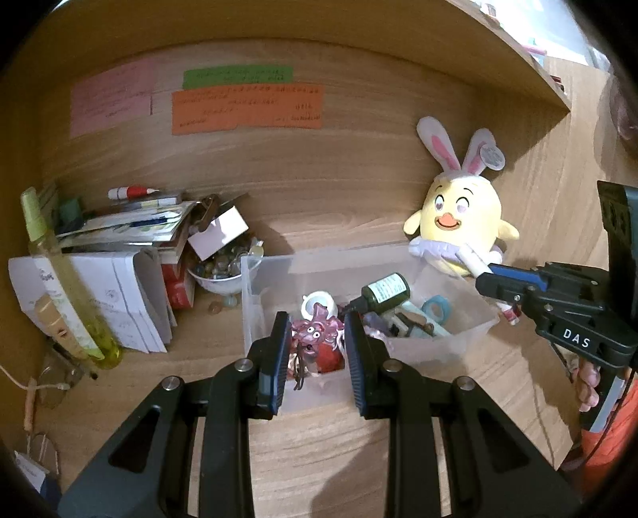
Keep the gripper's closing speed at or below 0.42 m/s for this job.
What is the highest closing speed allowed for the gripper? 0.42 m/s
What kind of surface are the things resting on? A light wooden shelf or desk
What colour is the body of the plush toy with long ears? Yellow
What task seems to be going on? Sorting or tidying small items
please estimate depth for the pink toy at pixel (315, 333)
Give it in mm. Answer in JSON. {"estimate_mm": 235}
